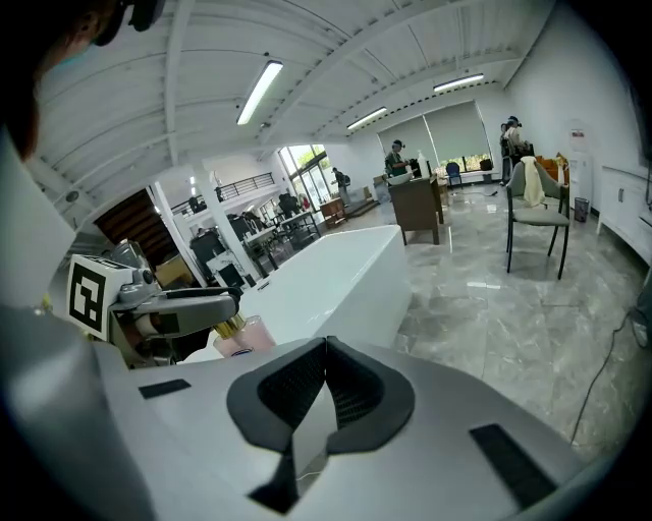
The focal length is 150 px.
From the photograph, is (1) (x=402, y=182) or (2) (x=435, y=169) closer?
(1) (x=402, y=182)

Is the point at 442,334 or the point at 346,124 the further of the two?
the point at 346,124

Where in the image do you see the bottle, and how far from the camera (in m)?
(242, 337), 0.134 m

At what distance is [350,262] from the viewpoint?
121.3 centimetres

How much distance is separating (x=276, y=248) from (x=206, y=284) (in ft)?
5.76

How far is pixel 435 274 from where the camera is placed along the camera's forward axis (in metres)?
1.16

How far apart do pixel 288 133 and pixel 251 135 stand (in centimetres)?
111.9

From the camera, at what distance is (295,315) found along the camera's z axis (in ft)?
3.32

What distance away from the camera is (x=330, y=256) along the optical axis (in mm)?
1339

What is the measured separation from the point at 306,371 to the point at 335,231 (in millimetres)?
3787

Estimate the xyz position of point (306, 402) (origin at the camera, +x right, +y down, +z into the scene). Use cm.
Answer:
(-1.4, 9.5, 8.2)

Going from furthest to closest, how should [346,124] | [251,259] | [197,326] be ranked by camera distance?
[346,124] > [251,259] > [197,326]

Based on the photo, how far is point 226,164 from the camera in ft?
14.43

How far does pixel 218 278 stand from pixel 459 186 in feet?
21.04

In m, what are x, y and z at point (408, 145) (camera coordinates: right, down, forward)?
(2.626, -3.772, 3.933)

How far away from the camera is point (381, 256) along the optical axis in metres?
0.67

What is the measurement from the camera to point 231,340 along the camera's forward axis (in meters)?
0.13

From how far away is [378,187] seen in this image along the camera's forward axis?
489.7cm
